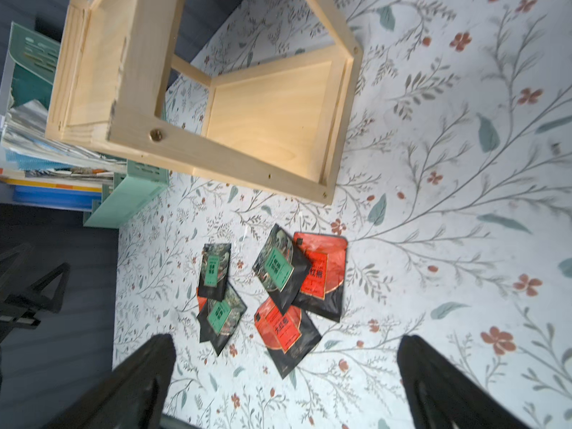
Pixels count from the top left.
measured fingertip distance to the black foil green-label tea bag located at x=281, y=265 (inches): 9
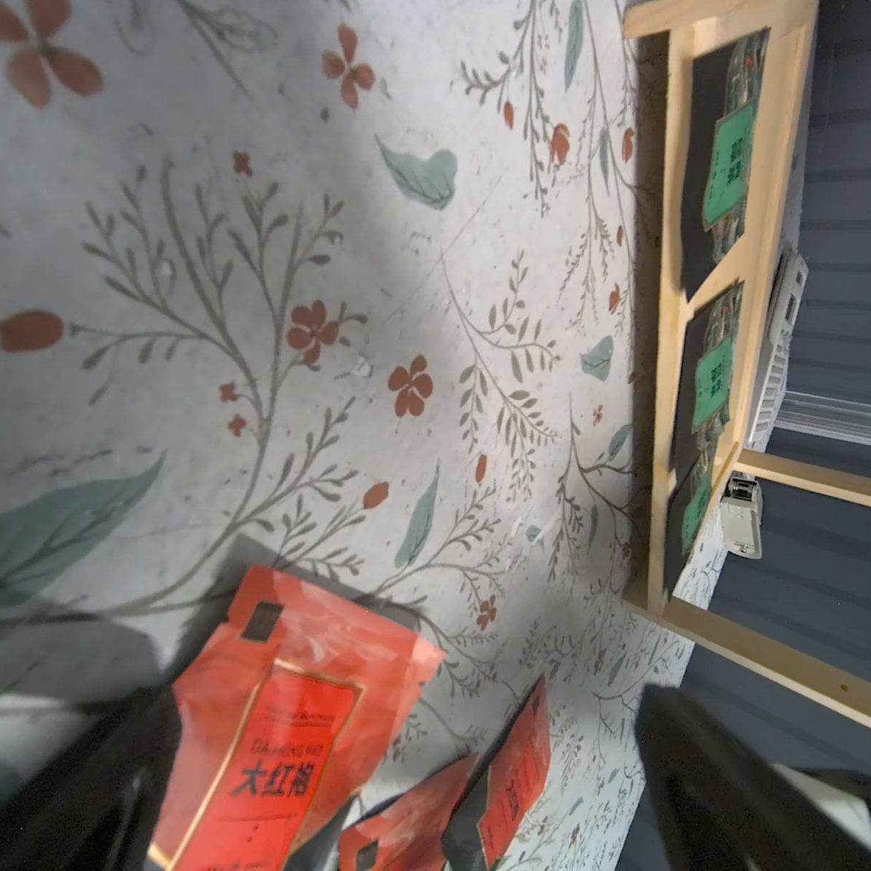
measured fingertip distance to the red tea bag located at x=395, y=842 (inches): 5
